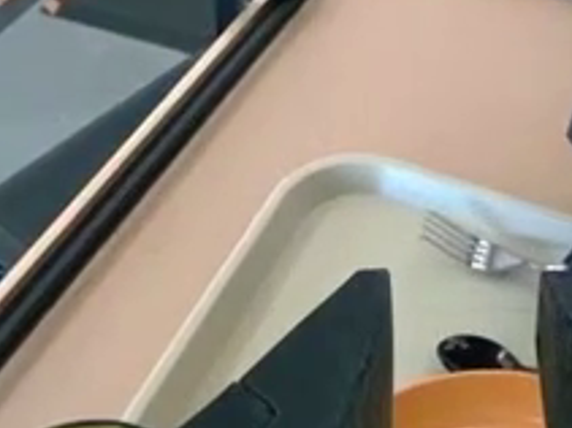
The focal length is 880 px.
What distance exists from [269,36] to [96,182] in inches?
8.59

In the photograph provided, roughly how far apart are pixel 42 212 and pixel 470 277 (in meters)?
0.731

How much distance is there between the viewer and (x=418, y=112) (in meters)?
0.703

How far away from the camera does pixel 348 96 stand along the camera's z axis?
720 millimetres

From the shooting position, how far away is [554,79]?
722 millimetres

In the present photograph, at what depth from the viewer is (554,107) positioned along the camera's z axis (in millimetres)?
699

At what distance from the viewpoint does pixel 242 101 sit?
0.722m

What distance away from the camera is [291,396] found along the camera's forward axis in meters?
0.073

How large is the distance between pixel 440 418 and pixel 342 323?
41.8cm

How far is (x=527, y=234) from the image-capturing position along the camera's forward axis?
1.954 feet

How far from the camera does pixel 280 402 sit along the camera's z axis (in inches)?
2.86

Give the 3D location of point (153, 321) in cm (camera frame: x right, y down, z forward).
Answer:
(-8.3, 6.8, 58.6)

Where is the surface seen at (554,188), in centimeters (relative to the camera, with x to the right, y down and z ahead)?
(20.3, -2.0, 64.2)

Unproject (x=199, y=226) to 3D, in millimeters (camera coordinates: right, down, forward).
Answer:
(-59, 8, 638)

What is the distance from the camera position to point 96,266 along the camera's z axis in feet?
2.037
